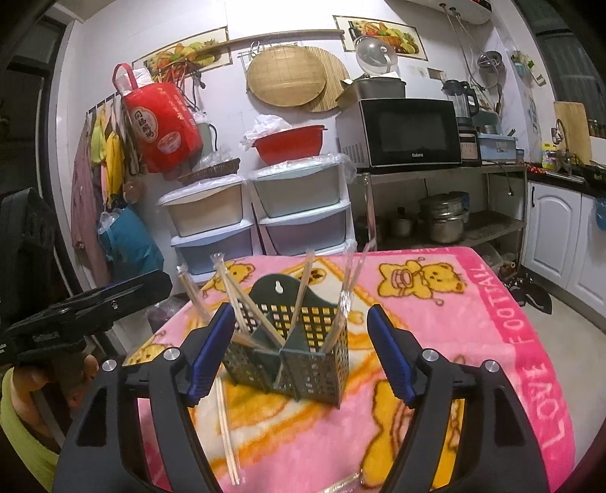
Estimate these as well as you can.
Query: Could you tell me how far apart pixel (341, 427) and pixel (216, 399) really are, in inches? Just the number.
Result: 7.5
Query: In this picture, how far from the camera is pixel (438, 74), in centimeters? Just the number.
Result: 96.7
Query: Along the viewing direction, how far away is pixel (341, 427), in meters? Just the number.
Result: 0.221
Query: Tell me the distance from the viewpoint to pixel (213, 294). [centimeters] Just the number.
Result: 61.4
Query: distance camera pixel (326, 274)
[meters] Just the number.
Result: 0.608
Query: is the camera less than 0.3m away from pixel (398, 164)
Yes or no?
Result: no
